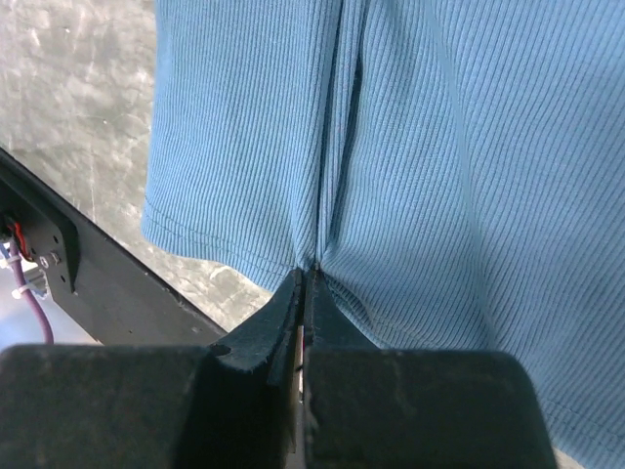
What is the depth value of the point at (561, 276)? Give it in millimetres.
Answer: ~103 millimeters
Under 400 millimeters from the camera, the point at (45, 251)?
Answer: yes
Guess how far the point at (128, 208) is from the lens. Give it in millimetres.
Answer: ~221 millimeters
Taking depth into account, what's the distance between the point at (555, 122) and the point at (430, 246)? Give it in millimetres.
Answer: ~47 millimeters
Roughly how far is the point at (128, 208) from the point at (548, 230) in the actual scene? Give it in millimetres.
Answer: ~209 millimeters
